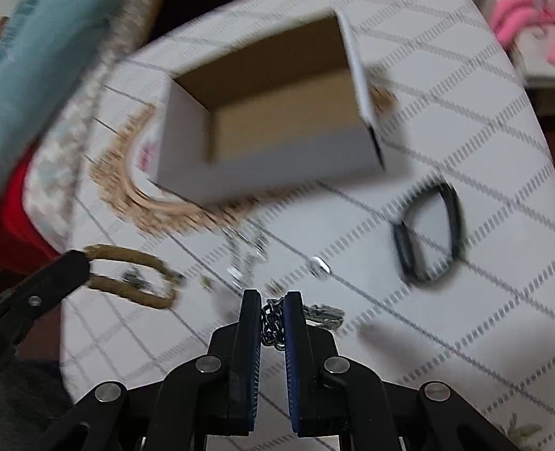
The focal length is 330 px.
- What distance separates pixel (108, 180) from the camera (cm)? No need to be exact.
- approx. 40 centimetres
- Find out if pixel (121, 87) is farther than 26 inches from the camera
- nope
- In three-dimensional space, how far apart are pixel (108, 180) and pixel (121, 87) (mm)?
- approx. 176 millimetres
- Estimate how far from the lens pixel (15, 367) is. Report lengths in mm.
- approx. 314 millimetres
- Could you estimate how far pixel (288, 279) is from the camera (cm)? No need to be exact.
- approx. 26 centimetres
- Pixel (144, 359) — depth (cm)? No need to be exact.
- approx. 30 centimetres
